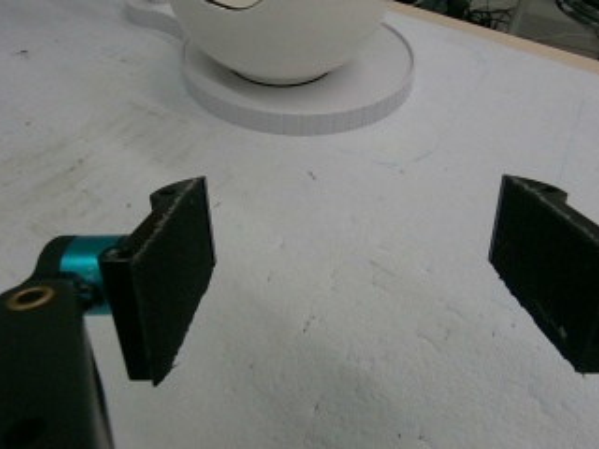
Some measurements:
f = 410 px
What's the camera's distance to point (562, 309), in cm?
The camera is 8.2 centimetres from point (562, 309).
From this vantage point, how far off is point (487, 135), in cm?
Around 25.3 centimetres.
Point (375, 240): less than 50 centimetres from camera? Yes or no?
Yes.
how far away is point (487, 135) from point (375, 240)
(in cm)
Approximately 12.0 centimetres.
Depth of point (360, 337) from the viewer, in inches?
6.4 inches from the camera.
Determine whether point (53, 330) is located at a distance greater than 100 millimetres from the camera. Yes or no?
No.
